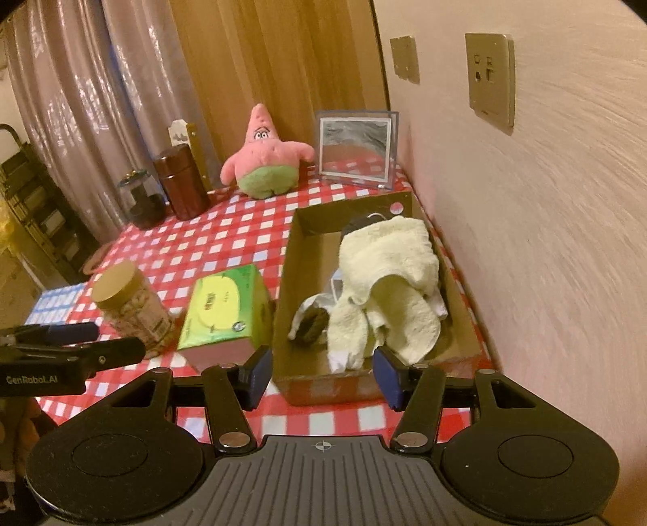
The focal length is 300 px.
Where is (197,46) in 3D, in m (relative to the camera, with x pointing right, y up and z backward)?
(-0.325, 0.604, -0.556)

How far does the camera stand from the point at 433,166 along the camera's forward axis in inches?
18.38

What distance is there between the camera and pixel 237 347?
32.3 cm

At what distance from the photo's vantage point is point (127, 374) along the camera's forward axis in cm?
40.3

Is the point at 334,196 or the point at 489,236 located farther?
the point at 334,196

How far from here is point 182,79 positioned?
1246 millimetres

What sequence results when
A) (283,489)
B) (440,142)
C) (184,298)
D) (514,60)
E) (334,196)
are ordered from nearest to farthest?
1. (283,489)
2. (514,60)
3. (440,142)
4. (184,298)
5. (334,196)

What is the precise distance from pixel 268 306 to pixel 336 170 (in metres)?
0.415

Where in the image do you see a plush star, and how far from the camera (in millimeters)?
(267, 158), 652 millimeters

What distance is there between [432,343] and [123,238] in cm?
86.8

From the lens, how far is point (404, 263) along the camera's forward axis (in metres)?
0.329

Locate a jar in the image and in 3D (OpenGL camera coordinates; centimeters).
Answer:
[130, 308], at (-27.4, -3.9, -36.7)

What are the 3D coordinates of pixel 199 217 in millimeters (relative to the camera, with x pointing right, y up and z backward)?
(-323, 166, -738)

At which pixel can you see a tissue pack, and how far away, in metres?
[227,312], 0.339 metres

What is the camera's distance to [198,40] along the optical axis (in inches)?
21.45

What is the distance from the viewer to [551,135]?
5.76 inches

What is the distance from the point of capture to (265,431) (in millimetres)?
304

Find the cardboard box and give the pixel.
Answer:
(283, 300)

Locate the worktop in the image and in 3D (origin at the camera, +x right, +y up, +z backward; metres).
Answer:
(243, 239), at (-0.165, 0.085, -0.608)

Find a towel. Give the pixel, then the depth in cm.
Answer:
[388, 275], 31.2 cm

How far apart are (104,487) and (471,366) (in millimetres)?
304

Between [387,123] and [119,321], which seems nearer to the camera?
[119,321]

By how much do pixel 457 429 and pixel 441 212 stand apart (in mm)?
348
